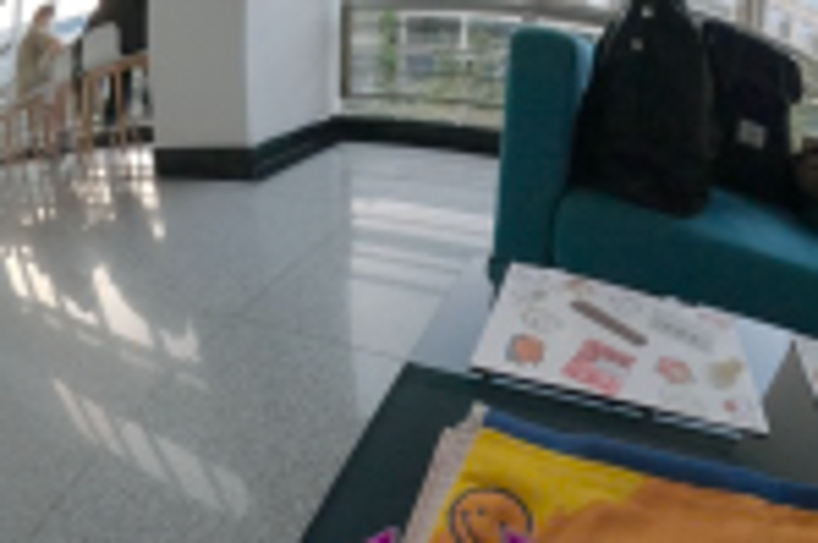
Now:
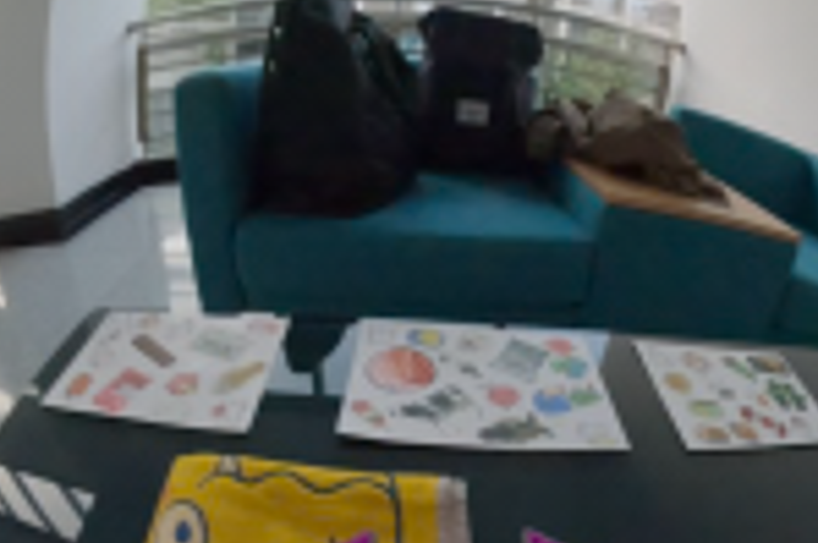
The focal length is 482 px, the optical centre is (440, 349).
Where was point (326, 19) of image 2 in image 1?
[686, 14]
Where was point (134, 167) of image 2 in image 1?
[333, 121]
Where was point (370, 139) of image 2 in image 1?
[706, 143]
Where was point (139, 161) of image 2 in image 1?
[338, 116]
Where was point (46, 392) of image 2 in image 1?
[471, 350]
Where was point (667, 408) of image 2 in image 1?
out of view
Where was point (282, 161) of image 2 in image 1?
[621, 143]
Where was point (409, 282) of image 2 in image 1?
[726, 293]
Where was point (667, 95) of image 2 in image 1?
out of view
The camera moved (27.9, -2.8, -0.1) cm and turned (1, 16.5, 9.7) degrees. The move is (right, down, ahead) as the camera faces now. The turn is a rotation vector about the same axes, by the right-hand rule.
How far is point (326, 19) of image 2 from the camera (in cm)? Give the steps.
Match in image 1: (686, 14)
Lens distortion: too large to triangulate
Depth ≈ 56.2 cm
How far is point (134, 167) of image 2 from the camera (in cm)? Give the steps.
Match in image 1: (333, 121)
Lens distortion: too large to triangulate
Depth ≈ 234.3 cm
